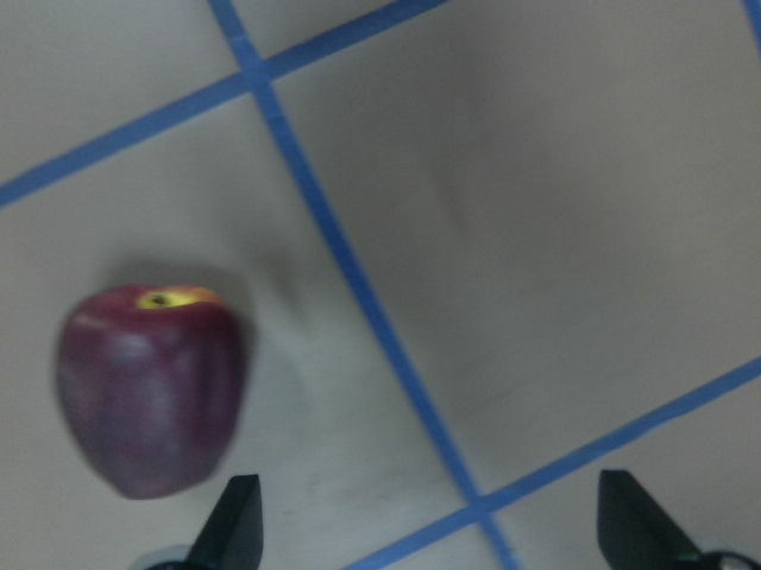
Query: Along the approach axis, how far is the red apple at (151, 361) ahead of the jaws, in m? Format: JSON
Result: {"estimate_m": 0.04}
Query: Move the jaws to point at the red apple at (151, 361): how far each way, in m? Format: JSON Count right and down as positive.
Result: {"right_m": -0.10, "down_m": -0.03}
